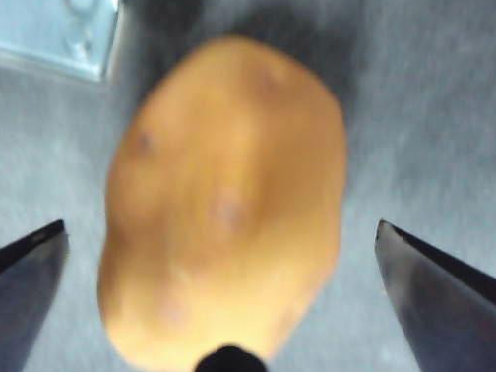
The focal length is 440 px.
| the tan-orange potato position wrt fingertips | Right by 0.1 centimetres; up by 2.7 centimetres; back by 2.6 centimetres |
